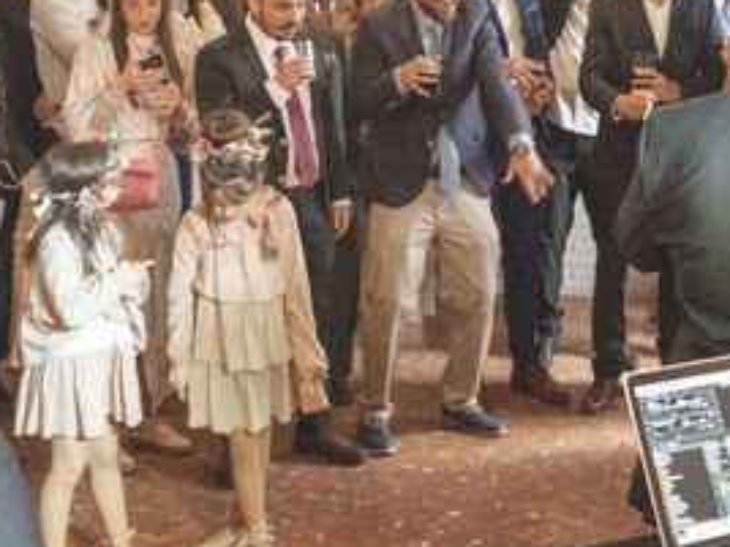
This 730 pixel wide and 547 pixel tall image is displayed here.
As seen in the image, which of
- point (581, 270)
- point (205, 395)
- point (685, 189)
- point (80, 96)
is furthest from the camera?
point (581, 270)

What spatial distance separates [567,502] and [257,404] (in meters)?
1.11

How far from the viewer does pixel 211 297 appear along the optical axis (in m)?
4.54

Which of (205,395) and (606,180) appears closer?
(205,395)

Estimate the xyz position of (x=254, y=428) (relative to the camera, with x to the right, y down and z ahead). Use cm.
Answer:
(-28, 39, 454)

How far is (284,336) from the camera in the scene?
4586 mm

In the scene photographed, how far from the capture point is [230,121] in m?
4.65

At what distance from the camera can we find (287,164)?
5287 mm

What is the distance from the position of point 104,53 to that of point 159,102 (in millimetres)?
298

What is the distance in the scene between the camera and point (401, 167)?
221 inches

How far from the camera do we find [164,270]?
567cm

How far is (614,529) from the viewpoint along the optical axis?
4.92 m

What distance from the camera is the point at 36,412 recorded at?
426 centimetres

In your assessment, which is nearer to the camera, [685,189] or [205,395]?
[685,189]

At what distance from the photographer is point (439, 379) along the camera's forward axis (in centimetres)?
657

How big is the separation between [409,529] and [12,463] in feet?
10.6

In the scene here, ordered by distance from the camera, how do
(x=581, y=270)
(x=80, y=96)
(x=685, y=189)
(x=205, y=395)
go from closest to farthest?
(x=685, y=189), (x=205, y=395), (x=80, y=96), (x=581, y=270)

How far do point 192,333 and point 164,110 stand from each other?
1.11 meters

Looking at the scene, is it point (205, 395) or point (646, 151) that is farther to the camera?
point (205, 395)

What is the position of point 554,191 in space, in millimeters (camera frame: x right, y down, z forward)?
(681, -294, 6336)

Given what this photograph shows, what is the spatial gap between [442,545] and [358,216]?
1.66m

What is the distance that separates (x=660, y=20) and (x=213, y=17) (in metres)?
1.84

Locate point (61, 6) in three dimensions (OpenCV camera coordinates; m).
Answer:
(-1.11, -0.97, 6.45)
